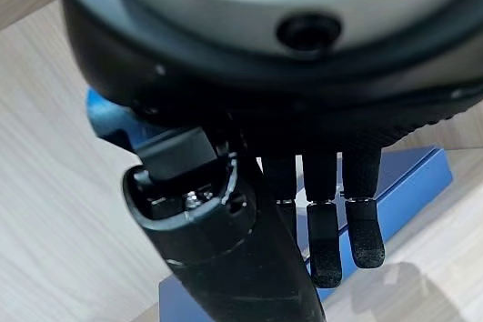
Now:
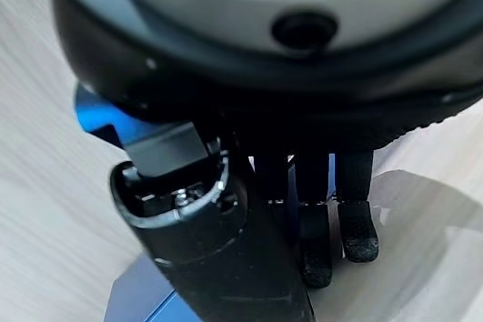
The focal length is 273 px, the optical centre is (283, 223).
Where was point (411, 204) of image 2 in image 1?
[407, 299]
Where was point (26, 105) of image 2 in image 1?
hidden
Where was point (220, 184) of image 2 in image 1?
moved
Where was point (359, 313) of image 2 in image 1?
out of view
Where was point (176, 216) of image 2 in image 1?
moved
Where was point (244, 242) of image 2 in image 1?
on the gripper
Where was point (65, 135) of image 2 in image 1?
hidden
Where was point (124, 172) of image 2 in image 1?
on the gripper
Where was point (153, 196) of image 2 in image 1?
on the gripper
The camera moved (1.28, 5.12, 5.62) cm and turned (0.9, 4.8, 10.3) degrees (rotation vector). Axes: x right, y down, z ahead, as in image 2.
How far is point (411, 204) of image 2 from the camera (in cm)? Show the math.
In image 1: (407, 299)
Lens distortion: small
Corrected for the turn = (407, 299) rotated by (-0.9, -4.8, -10.3) degrees = (392, 280)
Disparity in y = 280 - 204 = 76 px
Pixels from centre = 280 - 223 = 57 px
Depth = (focal length · move down - pixels from centre · move ahead) / disparity = (273 · 5.12 - 57 · 5.62) / 76 = (1397.76 - 320.34) / 76 = 1077.42 / 76 = 14.2 cm
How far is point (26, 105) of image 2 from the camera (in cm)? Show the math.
In image 1: hidden, so can't triangulate
Depth ≈ 31.3 cm
